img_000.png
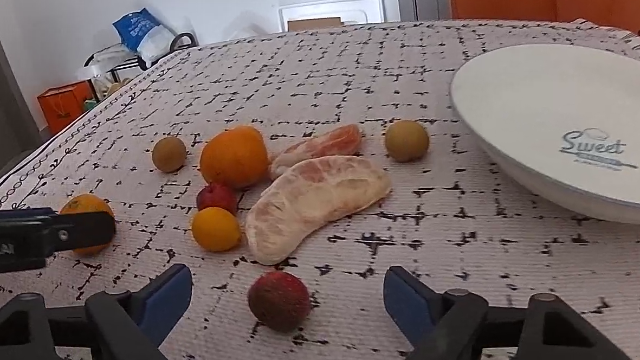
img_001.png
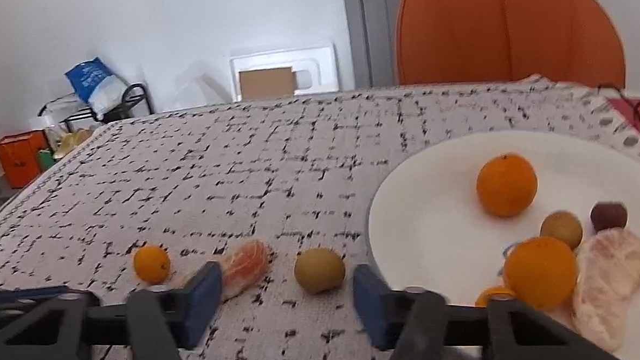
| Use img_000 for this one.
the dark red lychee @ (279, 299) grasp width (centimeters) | 2.6 |
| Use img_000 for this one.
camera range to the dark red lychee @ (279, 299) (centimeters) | 15.5 |
